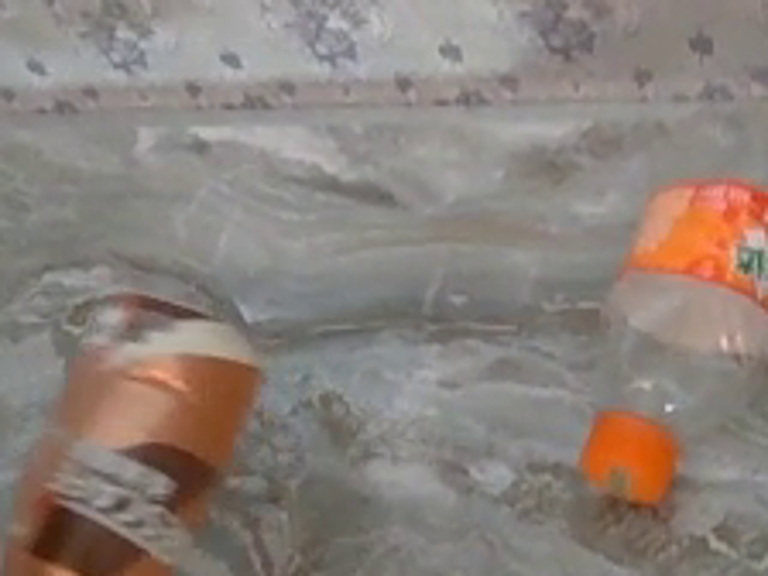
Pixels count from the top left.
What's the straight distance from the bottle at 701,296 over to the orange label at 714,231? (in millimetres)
Approximately 26 millimetres

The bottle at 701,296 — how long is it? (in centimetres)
Approximately 11.9 centimetres

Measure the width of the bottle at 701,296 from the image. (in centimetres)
Approximately 5.7 centimetres

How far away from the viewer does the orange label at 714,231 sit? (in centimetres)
Approximately 46.5 centimetres

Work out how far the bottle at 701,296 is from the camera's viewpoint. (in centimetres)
Approximately 45.4 centimetres

